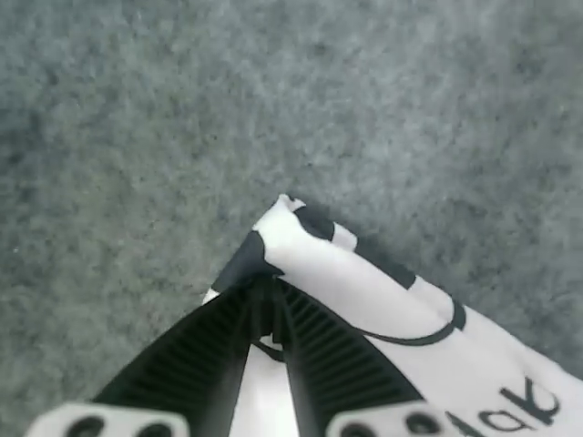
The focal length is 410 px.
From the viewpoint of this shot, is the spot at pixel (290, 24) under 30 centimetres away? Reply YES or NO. YES.
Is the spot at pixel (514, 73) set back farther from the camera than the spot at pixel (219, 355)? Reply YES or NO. YES.
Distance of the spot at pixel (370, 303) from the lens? 11.9 centimetres.
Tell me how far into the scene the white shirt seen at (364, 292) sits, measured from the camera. 11.9 centimetres.
